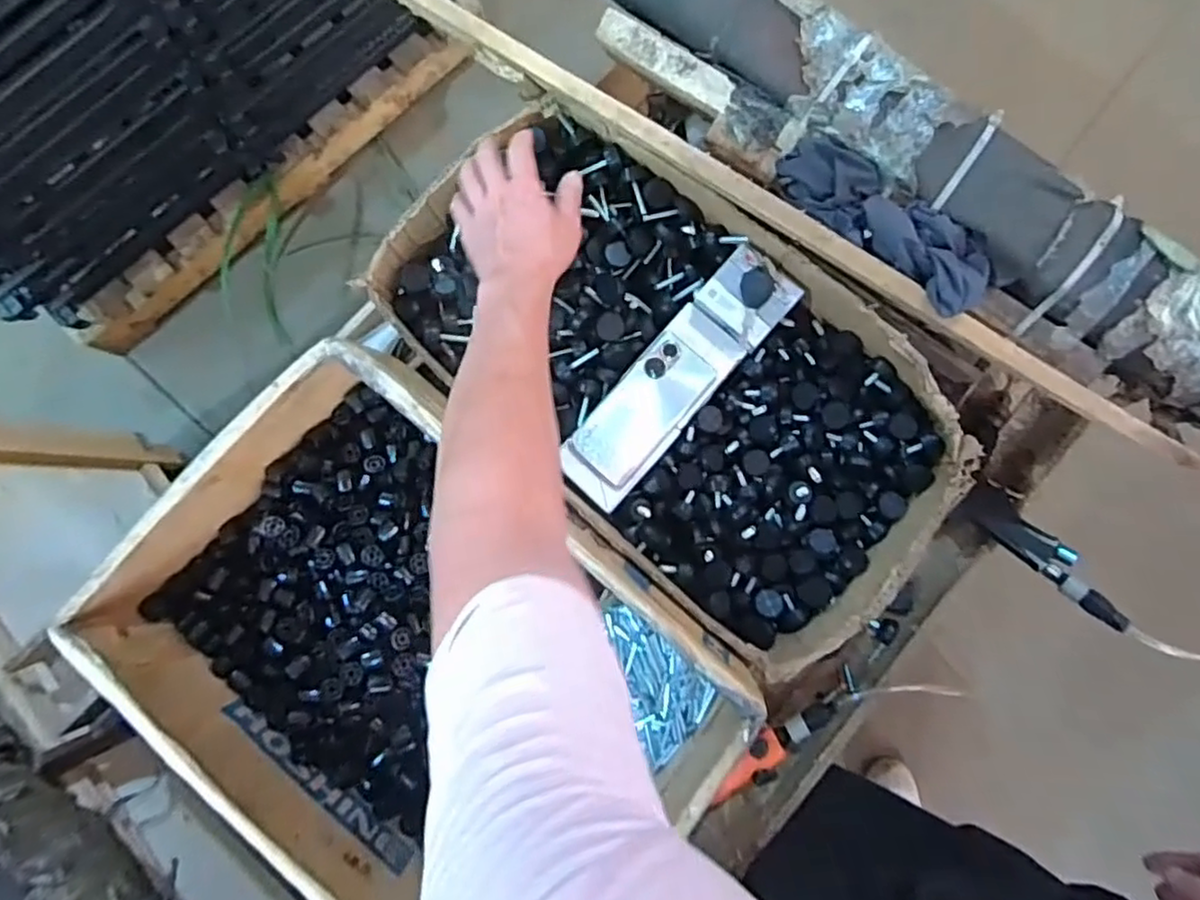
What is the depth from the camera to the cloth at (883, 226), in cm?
66.6
